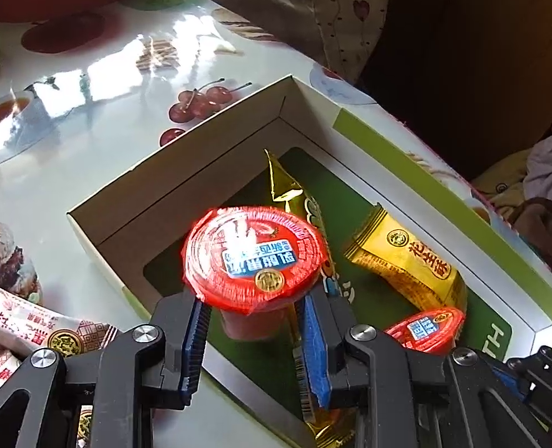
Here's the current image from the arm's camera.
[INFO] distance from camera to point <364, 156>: 19.5 cm
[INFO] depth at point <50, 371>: 6.2 cm
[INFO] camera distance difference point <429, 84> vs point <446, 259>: 59.8 cm
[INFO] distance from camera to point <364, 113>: 24.4 cm
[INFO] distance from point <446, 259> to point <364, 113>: 12.4 cm
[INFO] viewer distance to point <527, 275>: 16.4 cm
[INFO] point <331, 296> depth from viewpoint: 10.1 cm
